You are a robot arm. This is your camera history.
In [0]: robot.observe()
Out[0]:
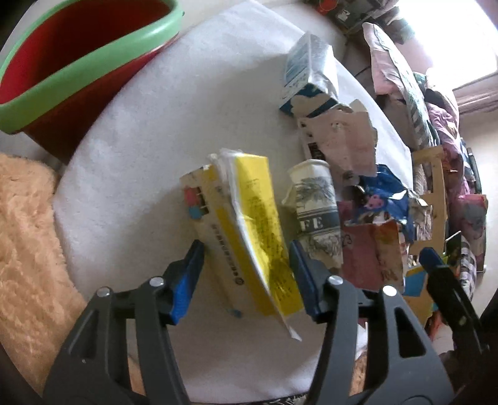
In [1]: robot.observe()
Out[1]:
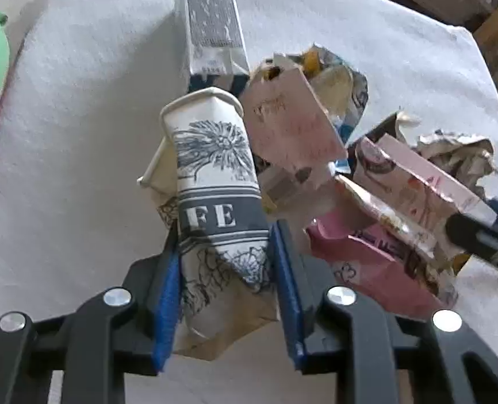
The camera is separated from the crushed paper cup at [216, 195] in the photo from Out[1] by 10.7 centimetres.
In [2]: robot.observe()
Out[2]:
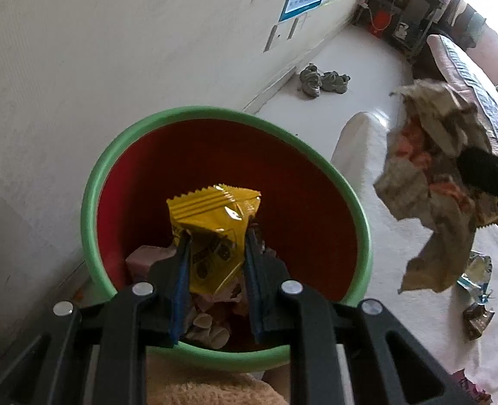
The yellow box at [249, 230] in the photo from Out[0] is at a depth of 9.4 centimetres.
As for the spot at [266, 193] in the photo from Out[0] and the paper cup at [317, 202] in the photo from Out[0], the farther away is the paper cup at [317, 202] in the photo from Out[0].
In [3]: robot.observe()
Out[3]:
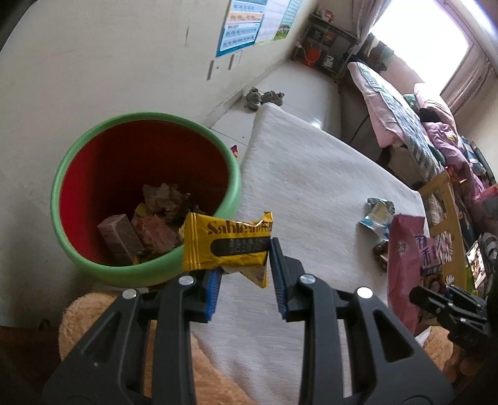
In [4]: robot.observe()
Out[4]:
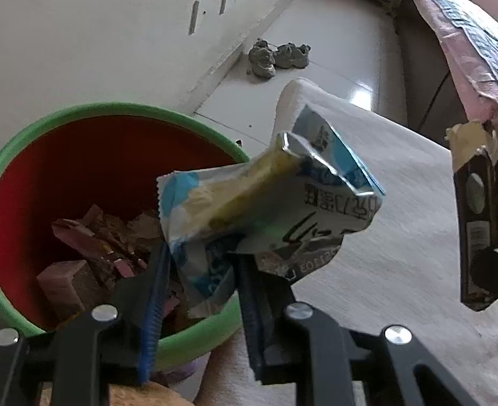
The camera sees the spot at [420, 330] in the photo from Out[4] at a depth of 26.2 centimetres.
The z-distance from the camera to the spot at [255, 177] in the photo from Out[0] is 9.8 centimetres.
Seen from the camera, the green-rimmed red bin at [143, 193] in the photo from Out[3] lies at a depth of 33.6 centimetres.
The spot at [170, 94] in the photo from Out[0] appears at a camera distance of 13.5 centimetres.
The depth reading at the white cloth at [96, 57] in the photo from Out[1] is 22.3 centimetres.
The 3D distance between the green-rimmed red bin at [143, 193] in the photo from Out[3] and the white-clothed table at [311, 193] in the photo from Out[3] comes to 30.4 centimetres.
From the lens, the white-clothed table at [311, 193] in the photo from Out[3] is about 27.5 centimetres away.
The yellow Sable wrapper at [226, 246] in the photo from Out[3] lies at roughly 10.2 centimetres from the camera.
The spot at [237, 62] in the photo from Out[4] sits 115.8 centimetres from the camera.
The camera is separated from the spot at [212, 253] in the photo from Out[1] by 10.2 centimetres.
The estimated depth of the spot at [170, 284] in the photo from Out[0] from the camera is 7.3 centimetres.
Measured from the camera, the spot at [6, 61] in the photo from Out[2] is 12.2 centimetres away.
